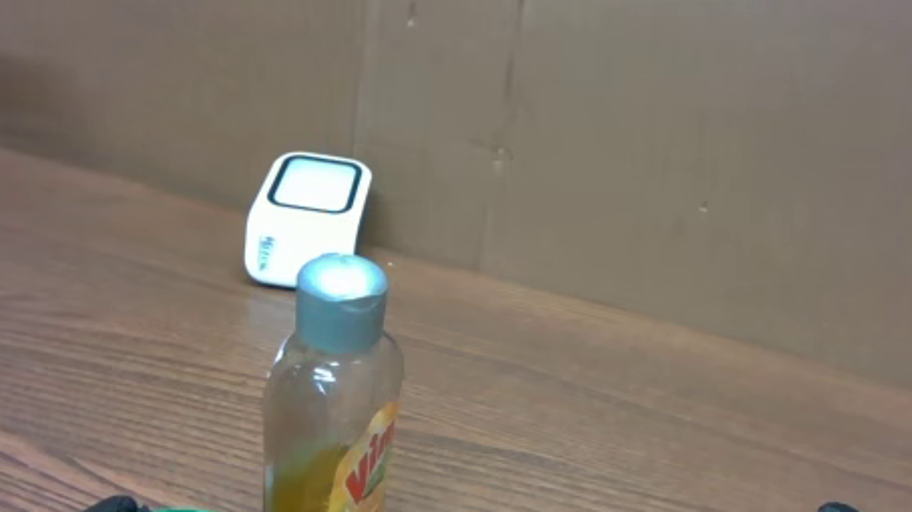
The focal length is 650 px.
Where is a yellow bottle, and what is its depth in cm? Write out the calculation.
Location: (340, 364)
Opposite edges: (265, 445), (389, 459)
Size in pixels = sqrt((389 - 265)**2 + (459 - 445)**2) = 125 px
True size ~ 4.5 cm
Depth = focal length * true size / size in pixels = 650 * 4.5 / 125 = 23.4 cm
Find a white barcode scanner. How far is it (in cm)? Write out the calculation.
Location: (312, 195)
Opposite edges: (252, 207), (355, 233)
Size in pixels = sqrt((355 - 252)**2 + (233 - 207)**2) = 106 px
True size ~ 8.8 cm
Depth = focal length * true size / size in pixels = 650 * 8.8 / 106 = 54.0 cm
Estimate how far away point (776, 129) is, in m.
0.542
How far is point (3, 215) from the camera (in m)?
0.592
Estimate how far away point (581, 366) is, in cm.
52.5
